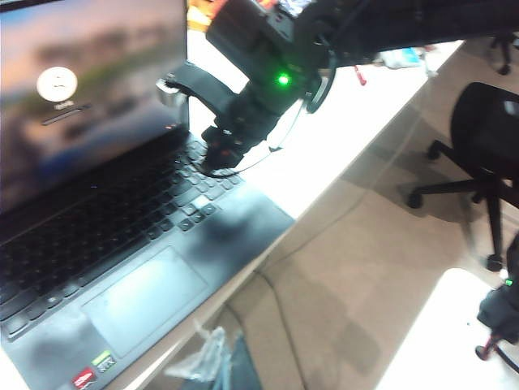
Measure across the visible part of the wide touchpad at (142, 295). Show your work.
True span ~ 7.4 cm
Edges: (126, 275), (164, 322)
Apparent span = sqrt((164 - 126)**2 + (322 - 275)**2) = 60 px
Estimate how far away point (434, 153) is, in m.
1.84
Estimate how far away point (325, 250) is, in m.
1.43
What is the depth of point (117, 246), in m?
0.46
